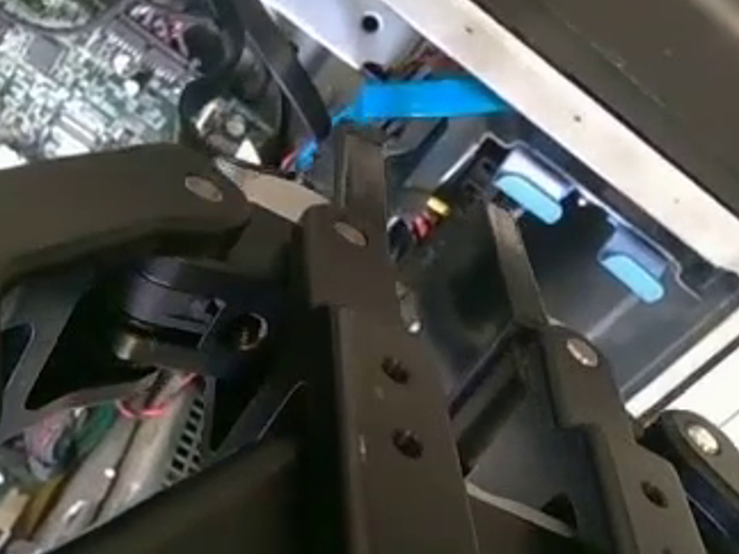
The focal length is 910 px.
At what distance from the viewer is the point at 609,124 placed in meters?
0.176

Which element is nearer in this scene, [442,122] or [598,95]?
[598,95]

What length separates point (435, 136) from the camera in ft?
0.669

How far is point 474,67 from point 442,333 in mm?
58

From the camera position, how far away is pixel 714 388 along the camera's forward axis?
0.408 m

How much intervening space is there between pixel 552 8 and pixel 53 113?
23.7cm

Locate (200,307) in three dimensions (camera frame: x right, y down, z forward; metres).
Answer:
(-0.020, 0.004, 0.106)

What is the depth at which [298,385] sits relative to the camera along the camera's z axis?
0.096 metres

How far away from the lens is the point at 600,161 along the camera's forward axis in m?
0.180

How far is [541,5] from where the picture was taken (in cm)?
16.4

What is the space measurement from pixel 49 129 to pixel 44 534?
175 mm

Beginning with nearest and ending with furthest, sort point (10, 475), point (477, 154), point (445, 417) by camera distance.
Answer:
point (445, 417), point (477, 154), point (10, 475)

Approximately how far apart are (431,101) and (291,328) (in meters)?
0.092

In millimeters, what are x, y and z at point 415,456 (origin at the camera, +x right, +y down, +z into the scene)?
(4, 17, 85)

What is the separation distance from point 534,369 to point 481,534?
0.034m

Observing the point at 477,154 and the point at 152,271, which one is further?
the point at 477,154

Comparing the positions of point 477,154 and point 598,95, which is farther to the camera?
point 477,154

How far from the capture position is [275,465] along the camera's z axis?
8.6 cm

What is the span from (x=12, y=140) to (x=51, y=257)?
0.941 ft

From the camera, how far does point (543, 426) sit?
0.110 metres

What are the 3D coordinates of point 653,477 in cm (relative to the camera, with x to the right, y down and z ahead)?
(3.1, 2.2, 9.9)

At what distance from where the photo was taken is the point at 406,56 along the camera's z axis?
9.54 inches

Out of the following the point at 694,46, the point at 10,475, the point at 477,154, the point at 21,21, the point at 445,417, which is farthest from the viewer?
the point at 10,475
